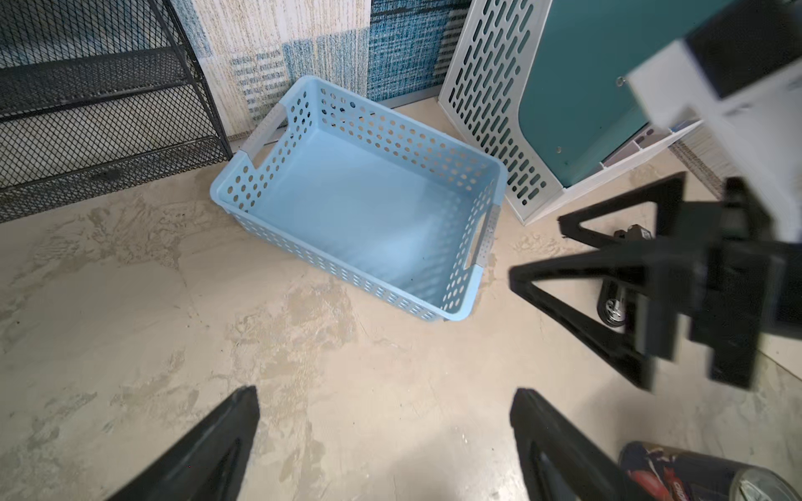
The sideways correction needed to align the end effector with the basket at <369, 193> is 0.029 m left.
For the fingertips to be even with the basket at <369, 193>, the arm must advance 0.334 m.
The horizontal and vertical correction to target the dark can at <678, 475> is 0.291 m right and 0.234 m down.
Counting only the direction the gripper points, the dark can at <678, 475> is ahead of the jaw tips by 0.090 m.
